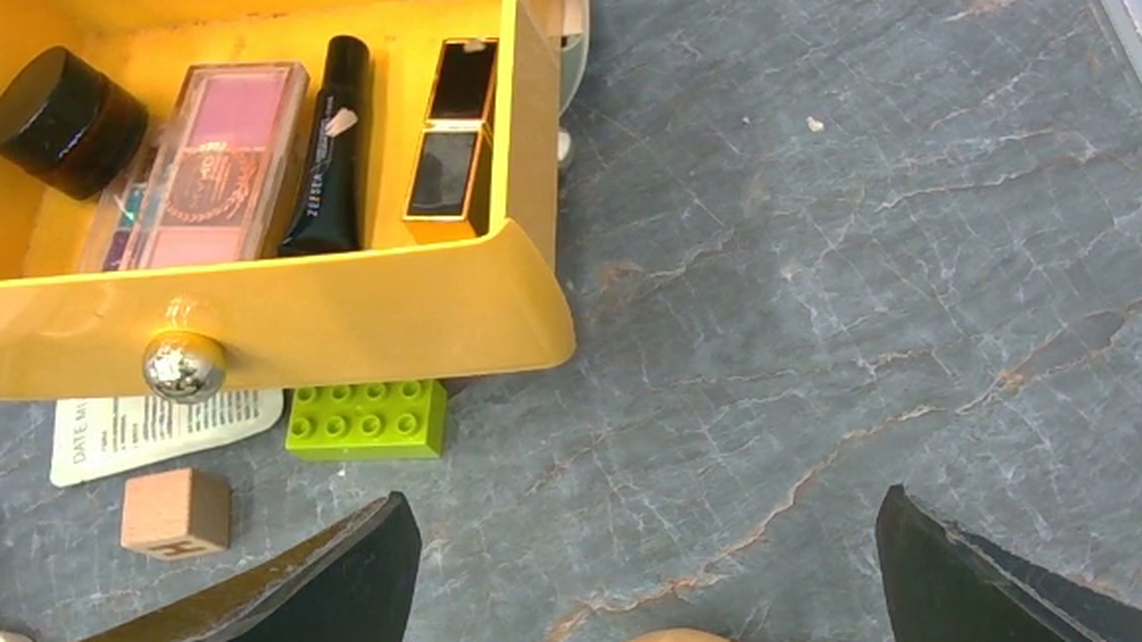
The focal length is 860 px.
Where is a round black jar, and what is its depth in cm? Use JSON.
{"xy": [66, 121], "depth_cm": 29.6}
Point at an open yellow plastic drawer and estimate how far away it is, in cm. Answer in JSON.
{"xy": [215, 316], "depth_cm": 24.2}
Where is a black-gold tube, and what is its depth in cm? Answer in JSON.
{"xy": [456, 153], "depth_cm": 28.7}
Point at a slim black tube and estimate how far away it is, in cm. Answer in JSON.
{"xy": [334, 147], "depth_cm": 30.2}
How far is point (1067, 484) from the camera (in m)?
0.339
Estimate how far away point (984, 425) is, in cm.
35.2
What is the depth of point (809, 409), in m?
0.364
